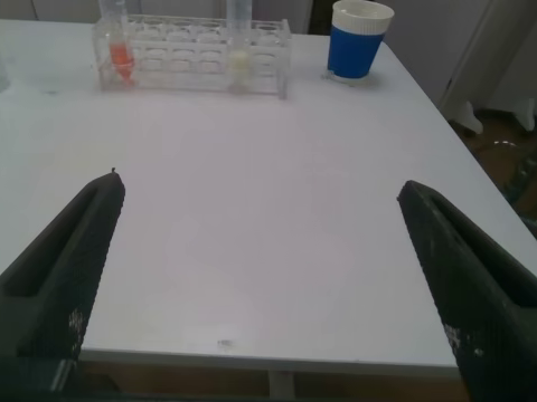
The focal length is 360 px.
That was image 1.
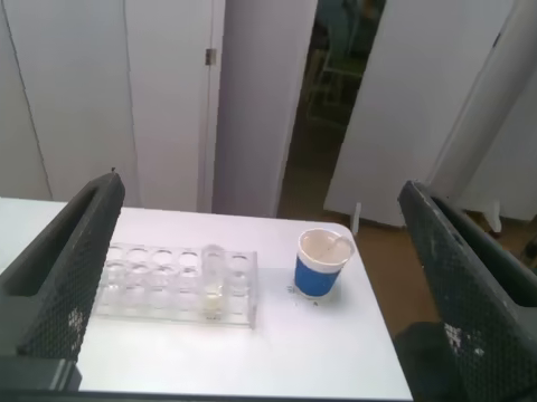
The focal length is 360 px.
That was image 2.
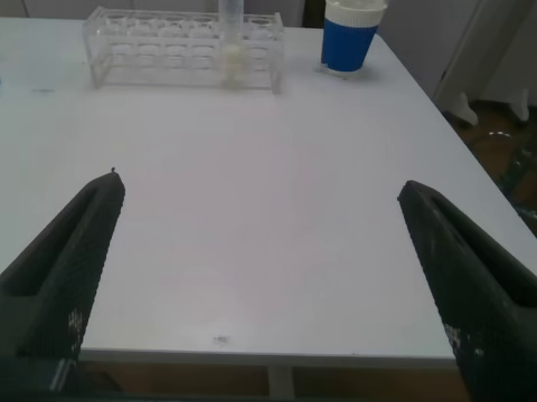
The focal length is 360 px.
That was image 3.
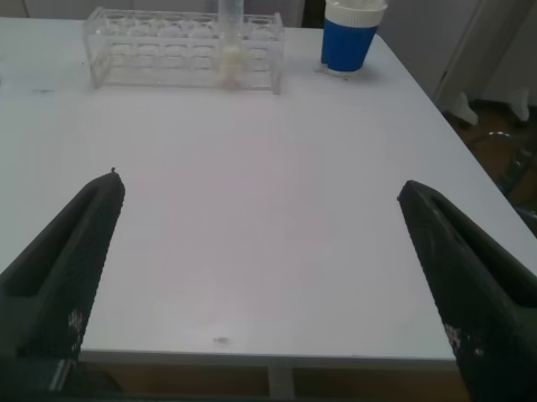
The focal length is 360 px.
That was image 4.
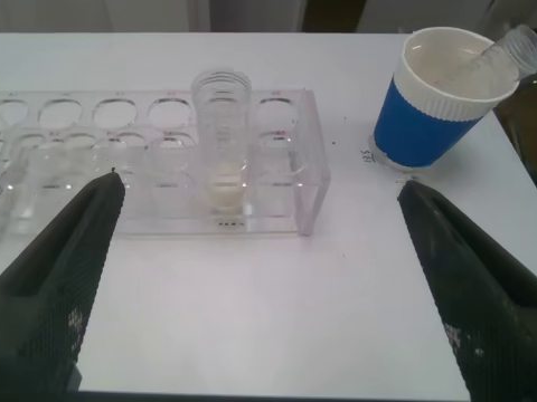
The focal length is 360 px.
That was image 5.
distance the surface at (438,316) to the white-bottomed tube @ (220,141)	7.4 inches
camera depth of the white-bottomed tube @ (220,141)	8.7 inches
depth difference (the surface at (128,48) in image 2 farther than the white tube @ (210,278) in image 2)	26.1 inches
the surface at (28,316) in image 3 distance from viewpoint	2.5 inches
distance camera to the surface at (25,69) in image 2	47.0 inches
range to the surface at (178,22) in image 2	38.3 inches
